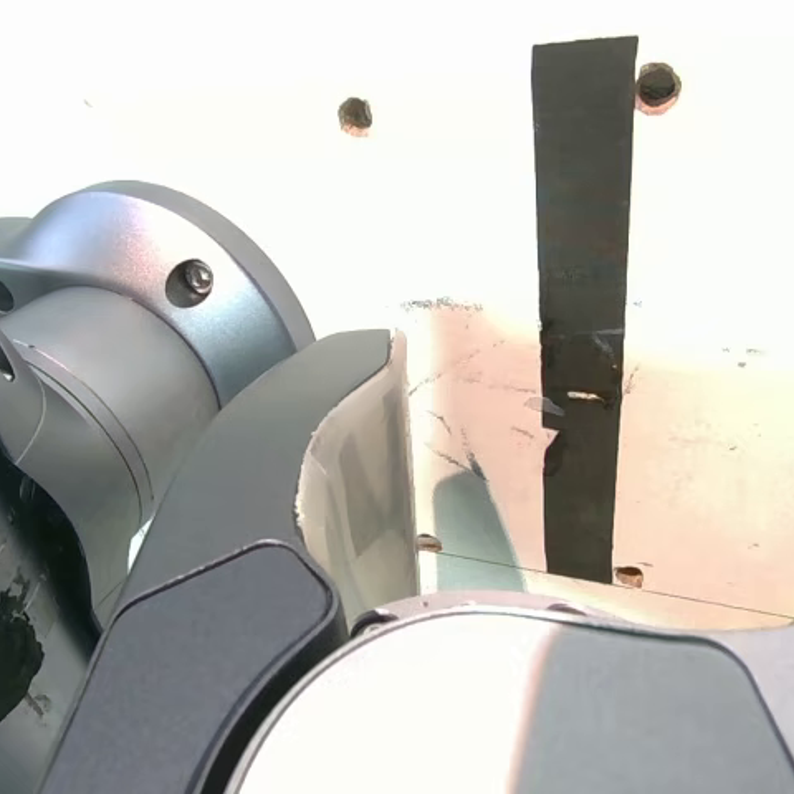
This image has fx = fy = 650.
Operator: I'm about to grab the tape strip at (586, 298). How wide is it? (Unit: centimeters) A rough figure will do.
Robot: 2 cm
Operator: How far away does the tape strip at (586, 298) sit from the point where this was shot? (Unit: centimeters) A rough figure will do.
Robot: 15 cm
